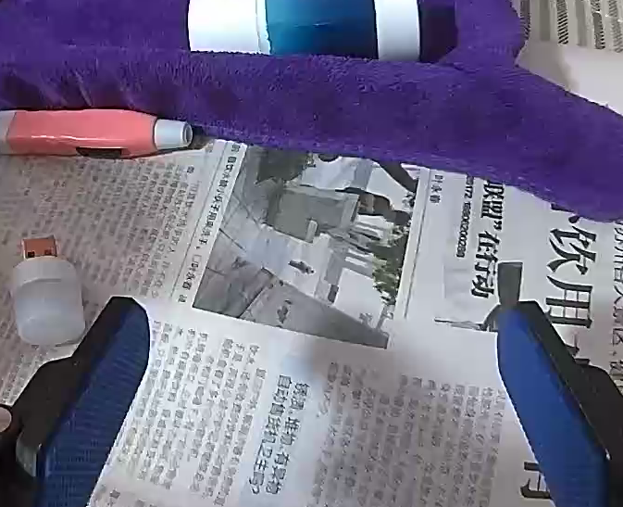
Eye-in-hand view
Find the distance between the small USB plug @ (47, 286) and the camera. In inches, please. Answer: 6.4 in
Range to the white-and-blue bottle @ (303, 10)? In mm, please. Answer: 169 mm
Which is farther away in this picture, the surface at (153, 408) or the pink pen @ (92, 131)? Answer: The pink pen @ (92, 131)
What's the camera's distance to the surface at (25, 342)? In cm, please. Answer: 16.9 cm
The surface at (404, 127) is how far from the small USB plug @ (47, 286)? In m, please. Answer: 0.120 m
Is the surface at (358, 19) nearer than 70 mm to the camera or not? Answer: Nope
